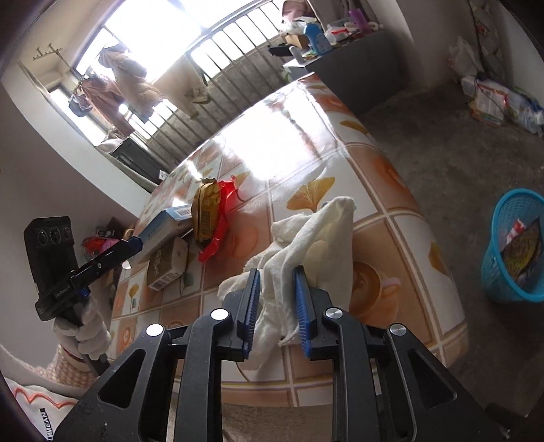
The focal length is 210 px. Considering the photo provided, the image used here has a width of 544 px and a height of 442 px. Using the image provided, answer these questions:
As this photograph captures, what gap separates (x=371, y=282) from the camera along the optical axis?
4.81 inches

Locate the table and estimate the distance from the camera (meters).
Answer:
(401,190), 0.146 meters

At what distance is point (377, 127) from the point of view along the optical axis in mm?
862

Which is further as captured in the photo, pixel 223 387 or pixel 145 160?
pixel 145 160

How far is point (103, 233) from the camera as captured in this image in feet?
3.722

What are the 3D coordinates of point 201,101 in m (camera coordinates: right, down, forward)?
(-0.828, -1.318, 1.890)

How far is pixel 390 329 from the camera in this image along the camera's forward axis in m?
0.065

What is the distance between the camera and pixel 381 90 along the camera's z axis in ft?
2.860

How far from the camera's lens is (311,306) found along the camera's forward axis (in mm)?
84

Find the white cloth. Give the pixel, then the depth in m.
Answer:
(316,235), 0.117 m

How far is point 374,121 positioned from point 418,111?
9.90 inches

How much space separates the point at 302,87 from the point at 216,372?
47.6 cm

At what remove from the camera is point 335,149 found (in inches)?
8.34

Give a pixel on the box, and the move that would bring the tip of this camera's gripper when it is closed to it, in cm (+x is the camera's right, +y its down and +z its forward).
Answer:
(163, 224), offset (-14.1, -3.4, 10.1)

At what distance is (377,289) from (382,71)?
119.3 centimetres

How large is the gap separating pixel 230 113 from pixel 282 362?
2.482 m

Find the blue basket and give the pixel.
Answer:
[510,252]

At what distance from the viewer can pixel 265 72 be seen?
1.823 meters

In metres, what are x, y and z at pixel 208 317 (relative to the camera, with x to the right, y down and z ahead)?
(-0.028, 0.038, 0.076)

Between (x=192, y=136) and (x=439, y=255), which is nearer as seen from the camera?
(x=439, y=255)

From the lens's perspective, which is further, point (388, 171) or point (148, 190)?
point (148, 190)
